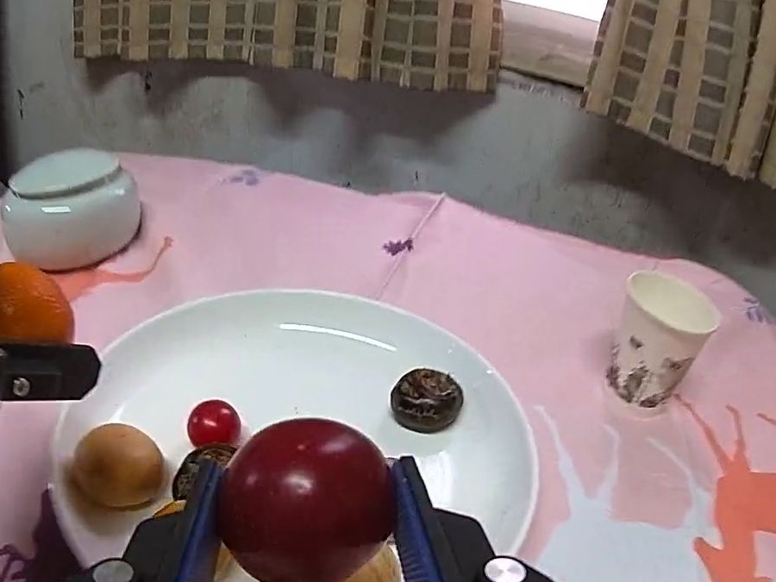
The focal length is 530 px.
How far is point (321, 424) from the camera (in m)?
0.108
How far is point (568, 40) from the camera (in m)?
0.752
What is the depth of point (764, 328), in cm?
39.5
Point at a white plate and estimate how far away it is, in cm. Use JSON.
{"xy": [282, 353], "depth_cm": 35.2}
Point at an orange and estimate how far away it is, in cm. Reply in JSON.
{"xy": [9, 299], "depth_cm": 14.4}
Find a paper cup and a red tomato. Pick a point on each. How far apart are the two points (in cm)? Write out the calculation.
Paper cup: pixel (651, 334), depth ≈ 28.3 cm
Red tomato: pixel (215, 423), depth ≈ 27.0 cm
Gap in the image plane ≈ 26.7 cm
Depth gap = 28.3 − 27.0 = 1.3 cm
Straight-line distance = √(gap in the image plane² + depth gap²) = √(26.7² + 1.3²) = 26.7 cm
